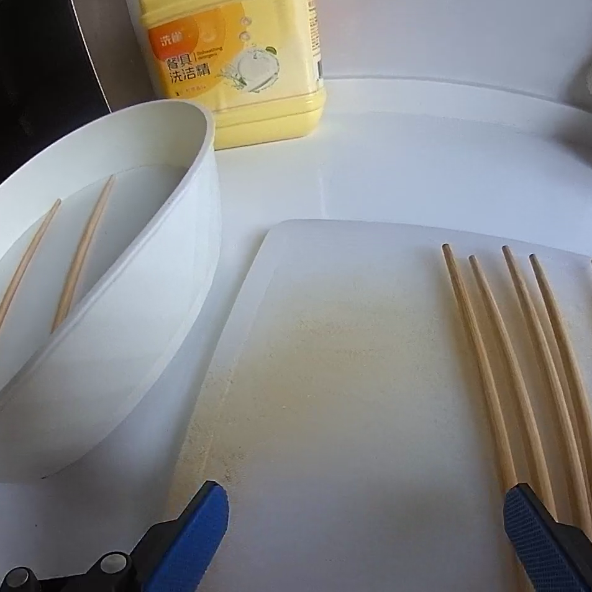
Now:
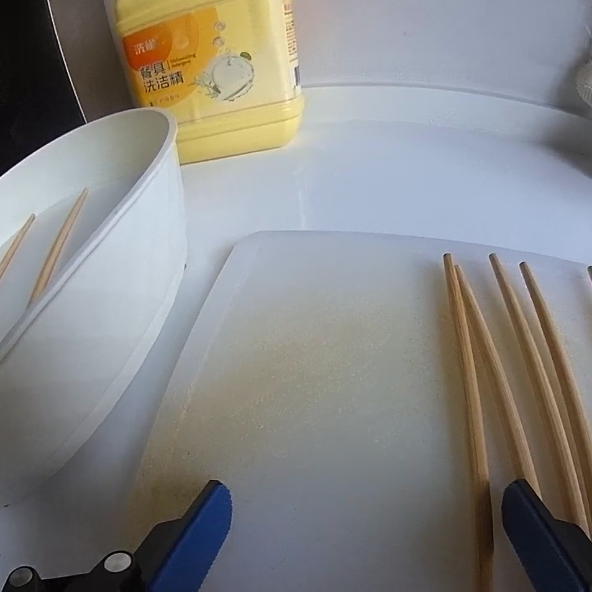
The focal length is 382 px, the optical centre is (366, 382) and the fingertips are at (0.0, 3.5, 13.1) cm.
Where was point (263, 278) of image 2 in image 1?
[295, 264]
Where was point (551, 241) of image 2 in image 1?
[559, 234]
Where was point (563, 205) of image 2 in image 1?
[571, 199]
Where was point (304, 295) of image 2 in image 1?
[333, 281]
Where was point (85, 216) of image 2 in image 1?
[115, 201]
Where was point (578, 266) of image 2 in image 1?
[583, 258]
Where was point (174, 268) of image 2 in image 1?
[212, 253]
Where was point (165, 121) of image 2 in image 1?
[200, 113]
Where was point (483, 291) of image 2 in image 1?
[497, 282]
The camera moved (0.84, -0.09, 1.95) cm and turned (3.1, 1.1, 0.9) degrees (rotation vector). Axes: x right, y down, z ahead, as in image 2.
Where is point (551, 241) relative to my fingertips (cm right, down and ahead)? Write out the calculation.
Same point in image 1: (559, 234)
Lens distortion: too large to triangulate
Depth by eye ≈ 20.3 cm
Right of the camera ≈ 11.3 cm
Down from the camera ≈ -8.6 cm
From the fingertips = (right, down, depth) - fingertips = (11.3, -8.6, 20.3) - (0.0, 3.5, 13.1) = (11.3, -12.1, 7.2) cm
If I closed now, would that point be between the fingertips? no
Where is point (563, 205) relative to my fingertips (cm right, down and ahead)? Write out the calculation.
Same point in image 1: (571, 199)
Lens distortion: too large to triangulate
Depth by eye ≈ 22.8 cm
Right of the camera ≈ 14.2 cm
Down from the camera ≈ -12.8 cm
From the fingertips = (right, down, depth) - fingertips = (14.2, -12.8, 22.8) - (0.0, 3.5, 13.1) = (14.2, -16.3, 9.7) cm
If I closed now, would that point be between the fingertips? no
